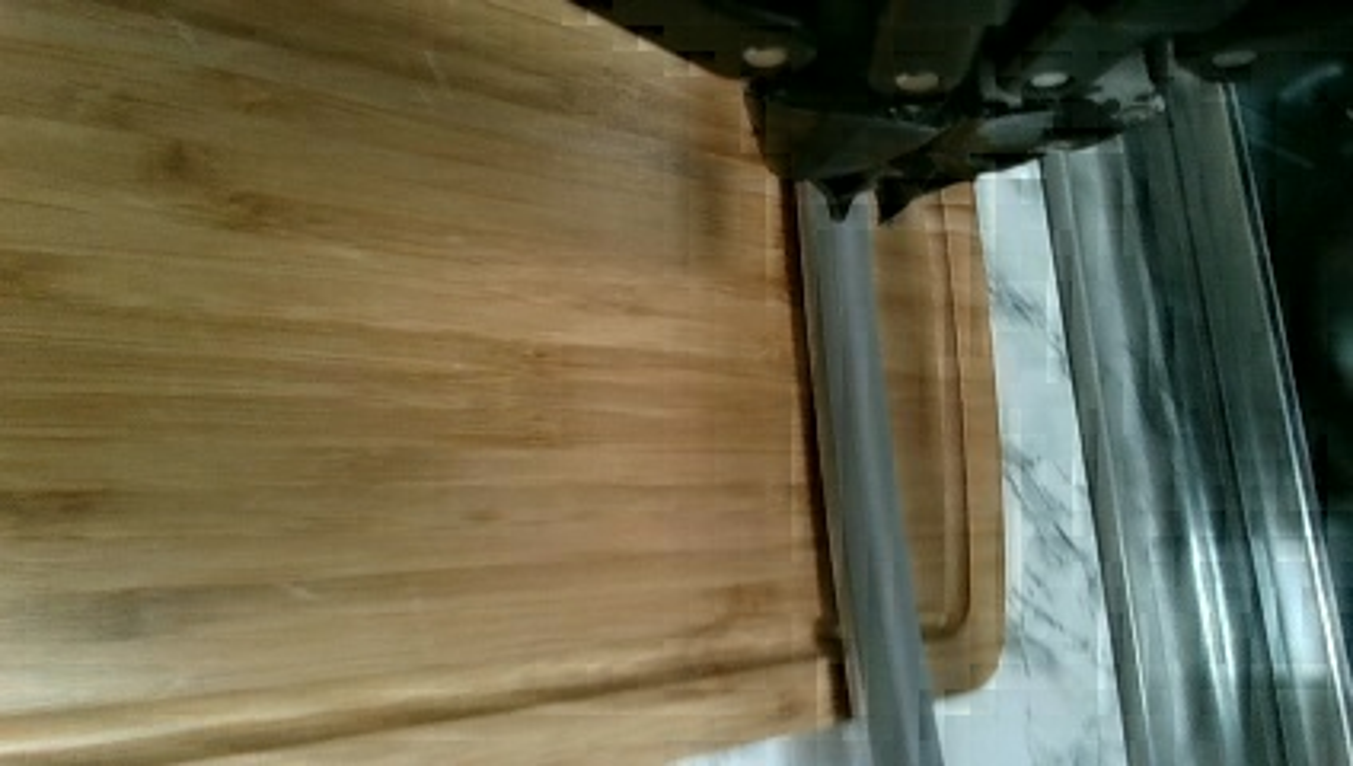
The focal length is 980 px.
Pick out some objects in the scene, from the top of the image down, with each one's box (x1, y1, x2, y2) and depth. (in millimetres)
1. wooden cutting board: [0, 0, 839, 763]; 181 mm
2. wooden cutting board: [874, 185, 1005, 693]; 279 mm

